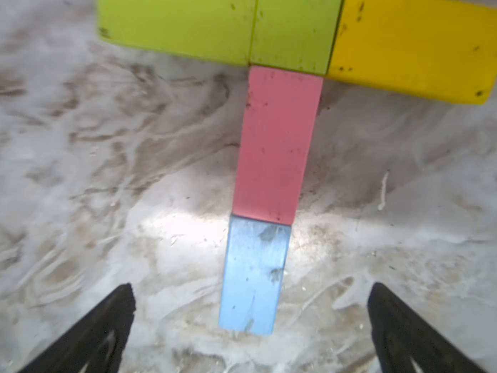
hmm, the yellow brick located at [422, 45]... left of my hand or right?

Right.

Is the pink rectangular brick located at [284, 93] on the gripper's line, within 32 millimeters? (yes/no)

No.

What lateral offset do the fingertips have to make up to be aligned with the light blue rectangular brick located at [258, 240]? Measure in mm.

2 millimeters to the right.

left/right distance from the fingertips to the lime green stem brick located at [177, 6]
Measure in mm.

28 millimeters to the left.

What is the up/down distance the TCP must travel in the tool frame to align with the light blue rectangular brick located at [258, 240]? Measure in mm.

8 millimeters up.

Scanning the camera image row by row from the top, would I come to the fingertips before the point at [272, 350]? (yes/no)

Yes.

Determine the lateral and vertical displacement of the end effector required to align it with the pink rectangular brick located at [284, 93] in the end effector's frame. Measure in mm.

12 millimeters to the right, then 68 millimeters up.

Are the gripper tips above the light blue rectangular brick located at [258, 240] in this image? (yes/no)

No.

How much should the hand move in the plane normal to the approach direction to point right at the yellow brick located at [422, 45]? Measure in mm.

60 millimeters to the right, then 84 millimeters up.

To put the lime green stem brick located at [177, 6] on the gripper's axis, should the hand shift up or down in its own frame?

Up.

